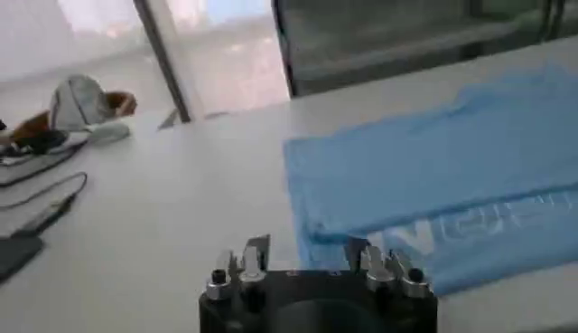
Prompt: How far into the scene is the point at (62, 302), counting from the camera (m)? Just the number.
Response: 0.308

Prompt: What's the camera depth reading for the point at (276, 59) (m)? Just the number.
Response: 1.703

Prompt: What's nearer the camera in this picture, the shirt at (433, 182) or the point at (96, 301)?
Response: point at (96, 301)

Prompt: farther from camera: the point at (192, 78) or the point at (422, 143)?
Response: point at (192, 78)

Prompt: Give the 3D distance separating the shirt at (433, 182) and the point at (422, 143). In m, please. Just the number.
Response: 0.096

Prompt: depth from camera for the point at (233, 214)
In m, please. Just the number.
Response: 0.379

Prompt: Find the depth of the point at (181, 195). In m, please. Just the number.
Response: 0.444

